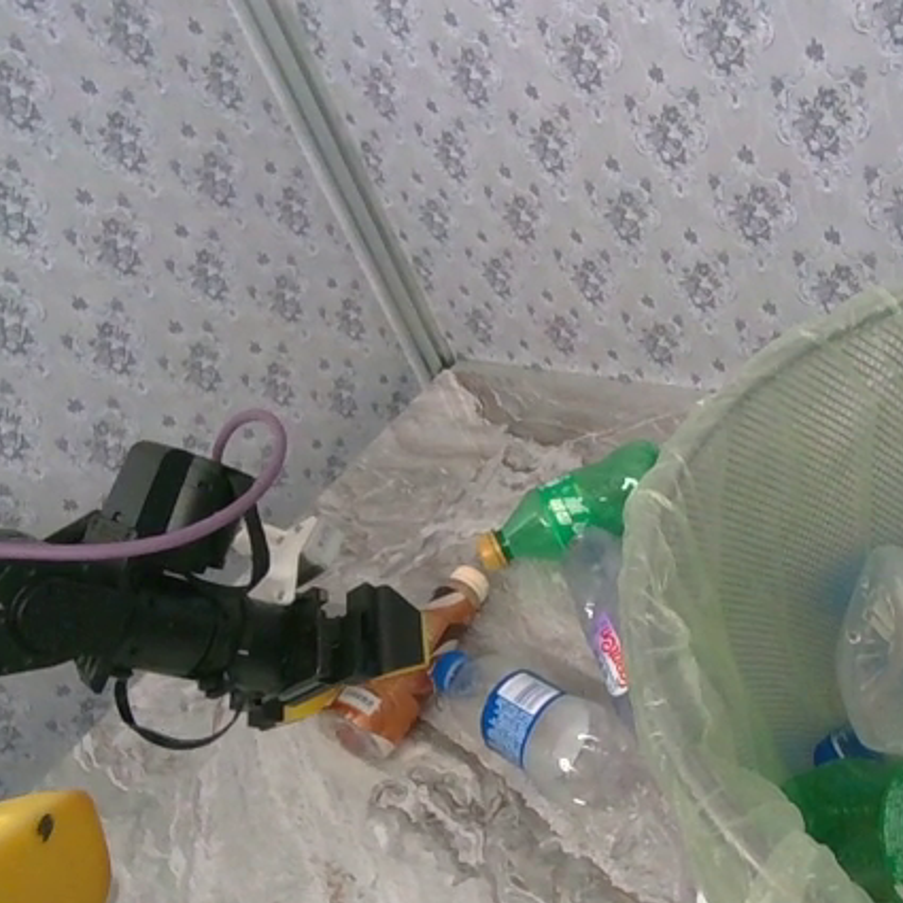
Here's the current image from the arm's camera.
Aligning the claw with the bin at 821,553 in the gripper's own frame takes 13 cm right and 9 cm down.
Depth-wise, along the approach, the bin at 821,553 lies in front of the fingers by 23 cm.
